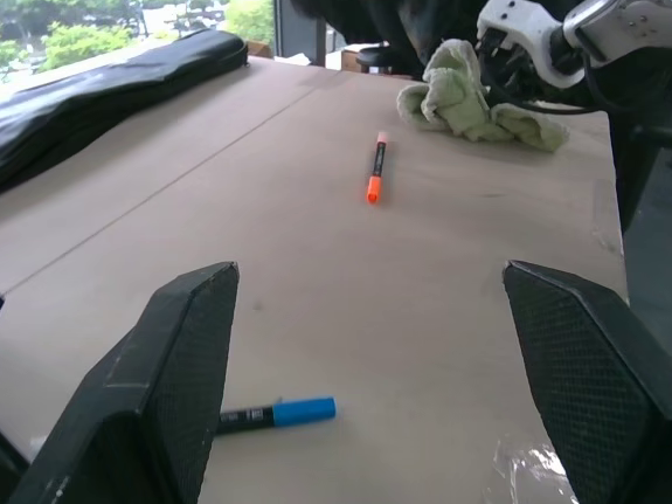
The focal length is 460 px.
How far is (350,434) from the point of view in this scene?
222mm

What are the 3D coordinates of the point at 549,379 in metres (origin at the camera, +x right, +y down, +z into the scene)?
(0.038, 0.023, 0.082)

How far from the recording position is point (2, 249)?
341 millimetres

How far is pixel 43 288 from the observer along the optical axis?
30.8 centimetres

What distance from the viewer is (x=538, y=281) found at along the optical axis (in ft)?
0.287

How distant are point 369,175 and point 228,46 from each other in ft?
1.340

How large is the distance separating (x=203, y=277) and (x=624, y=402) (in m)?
0.069

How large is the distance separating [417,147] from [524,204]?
14.1 centimetres

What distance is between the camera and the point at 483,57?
491mm

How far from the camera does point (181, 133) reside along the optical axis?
0.528 m

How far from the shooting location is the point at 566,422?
0.076 meters

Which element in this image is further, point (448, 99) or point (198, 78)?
point (198, 78)

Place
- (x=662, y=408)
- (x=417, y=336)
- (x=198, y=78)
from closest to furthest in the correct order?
1. (x=662, y=408)
2. (x=417, y=336)
3. (x=198, y=78)

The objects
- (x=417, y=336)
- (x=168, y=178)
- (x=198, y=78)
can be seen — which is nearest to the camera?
(x=417, y=336)

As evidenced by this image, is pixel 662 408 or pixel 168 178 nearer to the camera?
pixel 662 408

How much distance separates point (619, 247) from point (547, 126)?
0.171 m

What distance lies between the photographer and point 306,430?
223 millimetres

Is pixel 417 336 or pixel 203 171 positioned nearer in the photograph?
pixel 417 336

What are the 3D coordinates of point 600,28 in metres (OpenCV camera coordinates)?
(0.216, -0.183, 0.379)

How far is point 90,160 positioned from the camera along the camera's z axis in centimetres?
46.4

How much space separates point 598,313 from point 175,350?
0.064 m

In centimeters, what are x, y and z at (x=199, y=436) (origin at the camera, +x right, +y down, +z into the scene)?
(-2.2, 2.9, 7.2)

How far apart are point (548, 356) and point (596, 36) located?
0.405m
